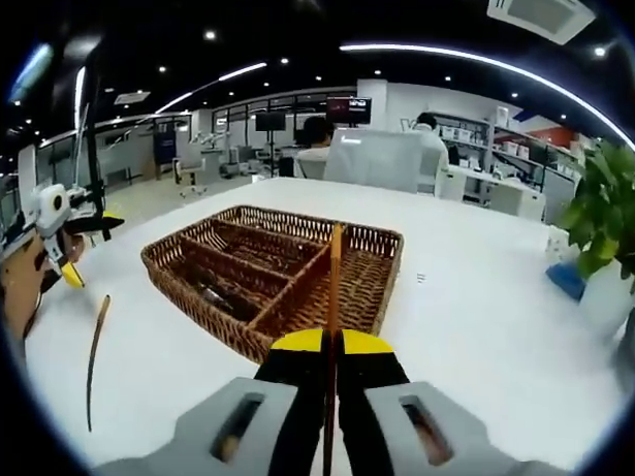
Q1. The spot at pixel 435,176 — depth in centimetres?
A1. 181.5

Q2. 80 centimeters — is the spot at pixel 515,207 closer than that to the camera? Reply YES or NO.
A2. NO

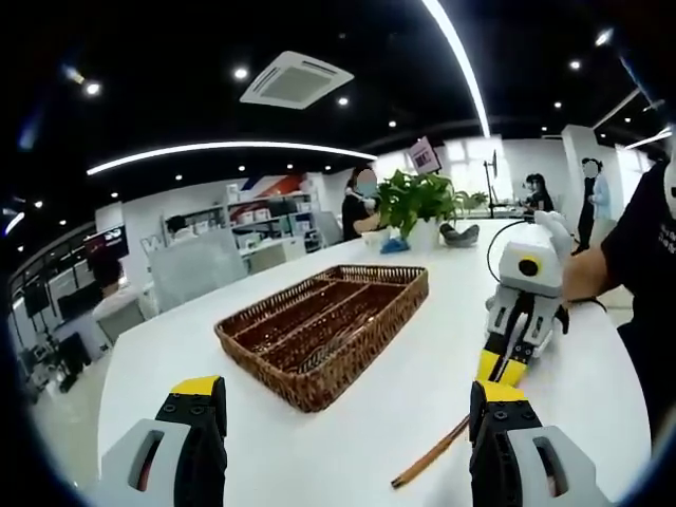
Q3. The brown wicker cutlery tray near 327,322 — depth in centimetres?
A3. 32.1

Q4. 130 centimeters — is the spot at pixel 487,106 closer than that to the camera? Reply YES or NO.
A4. NO

